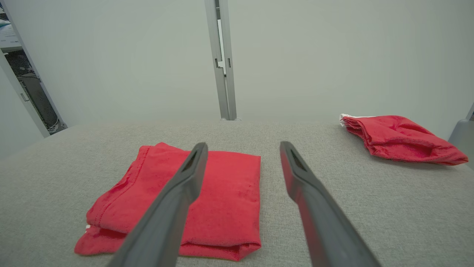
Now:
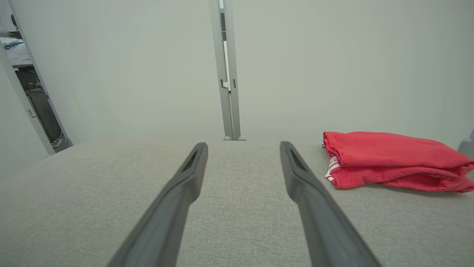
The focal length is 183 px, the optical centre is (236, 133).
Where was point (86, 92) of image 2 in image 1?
[78, 74]
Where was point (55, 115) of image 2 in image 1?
[49, 99]
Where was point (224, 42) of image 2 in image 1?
[218, 21]
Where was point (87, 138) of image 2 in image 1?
[83, 122]
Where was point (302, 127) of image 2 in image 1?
[298, 108]
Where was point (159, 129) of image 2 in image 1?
[154, 111]
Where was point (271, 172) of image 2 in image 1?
[263, 148]
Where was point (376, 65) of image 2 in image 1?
[375, 43]
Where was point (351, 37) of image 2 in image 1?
[350, 13]
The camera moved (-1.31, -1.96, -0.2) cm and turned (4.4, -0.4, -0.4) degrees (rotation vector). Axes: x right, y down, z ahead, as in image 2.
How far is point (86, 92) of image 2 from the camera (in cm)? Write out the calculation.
In image 1: (78, 74)
Lens distortion: too large to triangulate
Estimated depth ≈ 93.1 cm
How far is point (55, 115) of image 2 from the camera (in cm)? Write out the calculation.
In image 1: (49, 99)
Lens distortion: too large to triangulate
Estimated depth ≈ 101.3 cm
